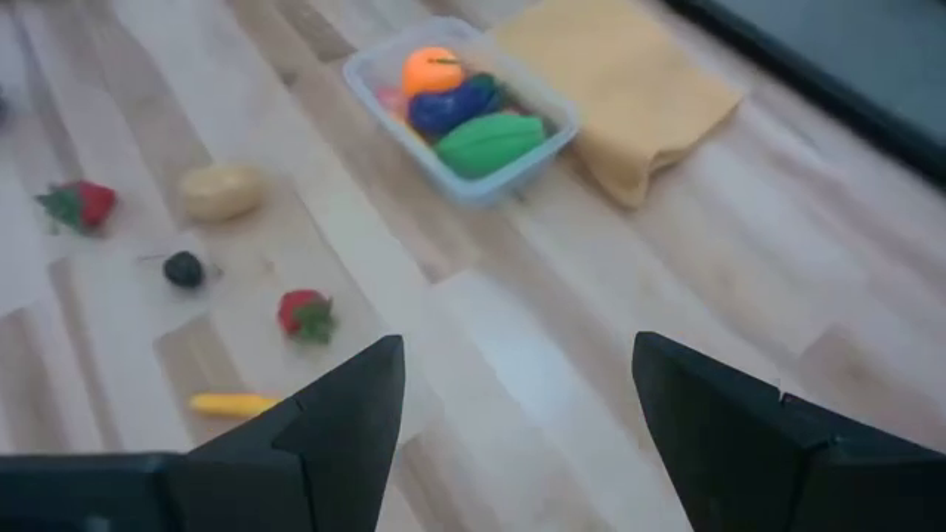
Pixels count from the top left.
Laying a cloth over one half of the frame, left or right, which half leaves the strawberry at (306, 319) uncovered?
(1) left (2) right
(2)
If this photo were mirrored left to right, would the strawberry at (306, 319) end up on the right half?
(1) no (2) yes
(2)
